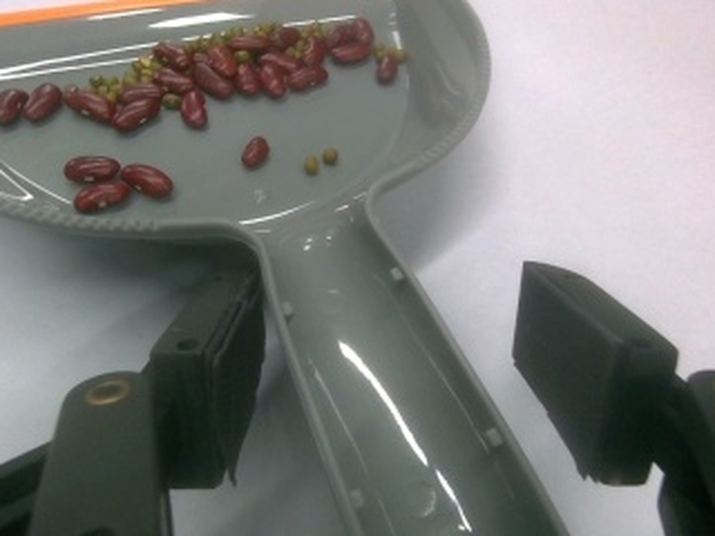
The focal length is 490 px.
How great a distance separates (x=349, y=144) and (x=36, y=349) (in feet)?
0.353

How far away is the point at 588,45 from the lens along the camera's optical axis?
0.716 ft

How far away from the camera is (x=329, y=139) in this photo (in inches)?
6.33

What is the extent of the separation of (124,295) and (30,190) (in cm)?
3.9

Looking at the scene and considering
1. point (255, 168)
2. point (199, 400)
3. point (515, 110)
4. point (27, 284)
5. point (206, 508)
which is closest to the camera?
point (199, 400)

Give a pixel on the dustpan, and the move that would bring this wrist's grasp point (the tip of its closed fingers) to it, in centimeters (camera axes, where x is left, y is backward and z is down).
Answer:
[240, 188], offset (4.1, -2.7, -3.0)

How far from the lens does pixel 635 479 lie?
7.2 centimetres

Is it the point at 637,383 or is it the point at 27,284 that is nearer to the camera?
the point at 637,383

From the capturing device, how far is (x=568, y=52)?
0.214m

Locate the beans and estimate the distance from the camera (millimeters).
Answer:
[208, 77], 163 millimeters

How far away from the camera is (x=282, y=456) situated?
0.109 metres

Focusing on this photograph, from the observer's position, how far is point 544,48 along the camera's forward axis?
214 mm

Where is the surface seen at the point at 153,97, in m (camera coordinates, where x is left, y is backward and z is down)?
(0.067, -0.156, -0.056)

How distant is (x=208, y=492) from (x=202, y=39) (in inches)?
6.06

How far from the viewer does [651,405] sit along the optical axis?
68 mm

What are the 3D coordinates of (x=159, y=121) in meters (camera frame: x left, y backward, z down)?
(0.065, -0.155, -0.048)

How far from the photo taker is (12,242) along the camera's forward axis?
5.08 inches

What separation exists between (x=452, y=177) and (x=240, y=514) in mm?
118

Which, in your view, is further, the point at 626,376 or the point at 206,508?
the point at 206,508
